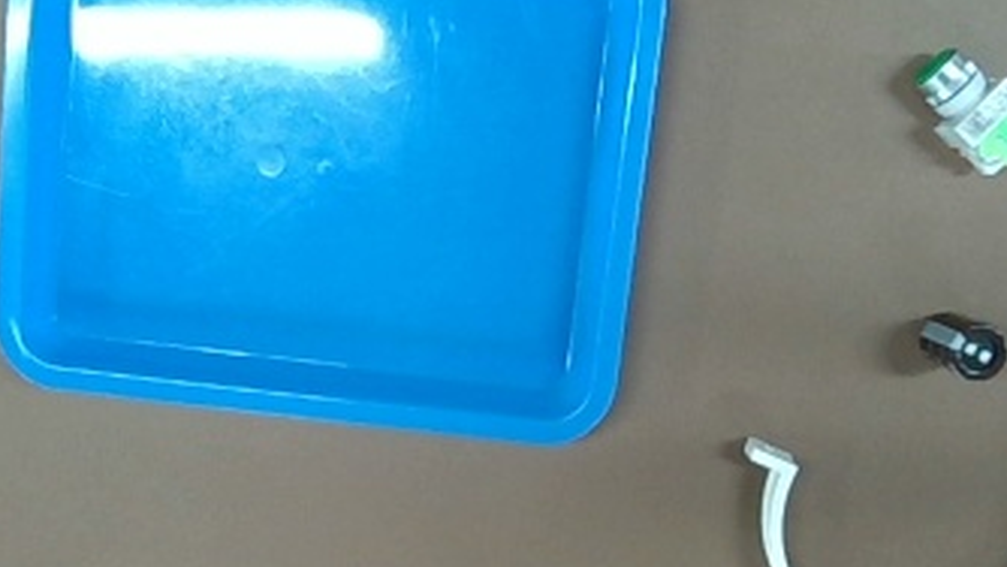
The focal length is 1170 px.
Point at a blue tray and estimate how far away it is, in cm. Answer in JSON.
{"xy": [327, 149], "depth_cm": 62.9}
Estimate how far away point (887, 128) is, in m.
0.617
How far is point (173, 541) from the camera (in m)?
0.666
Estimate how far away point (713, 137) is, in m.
0.621
